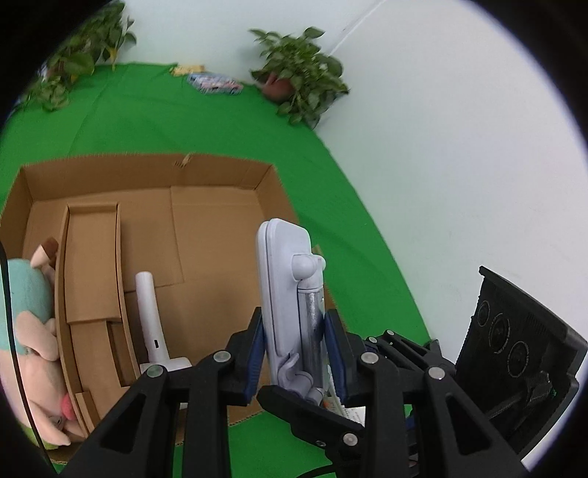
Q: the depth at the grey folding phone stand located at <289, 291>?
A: Depth: 12.1 centimetres.
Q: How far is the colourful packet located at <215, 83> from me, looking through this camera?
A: 58.2 centimetres.
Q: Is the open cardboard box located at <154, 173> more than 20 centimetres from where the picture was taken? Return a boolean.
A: True
